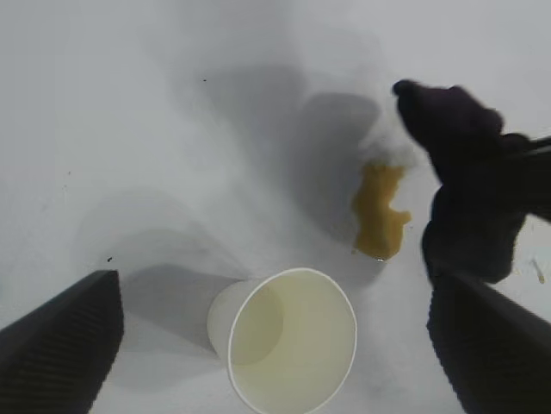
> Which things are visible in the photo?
A white cup, a small brownish-orange patch or item, and dark, blurry gripper parts are visible on a pale surface.
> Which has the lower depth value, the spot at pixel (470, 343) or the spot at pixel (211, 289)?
The spot at pixel (470, 343)
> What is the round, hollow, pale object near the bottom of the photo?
A white cup
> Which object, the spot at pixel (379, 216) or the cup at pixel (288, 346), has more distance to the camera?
The spot at pixel (379, 216)
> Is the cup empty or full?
The cup appears to be empty.
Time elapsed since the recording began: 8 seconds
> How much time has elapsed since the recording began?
8 seconds
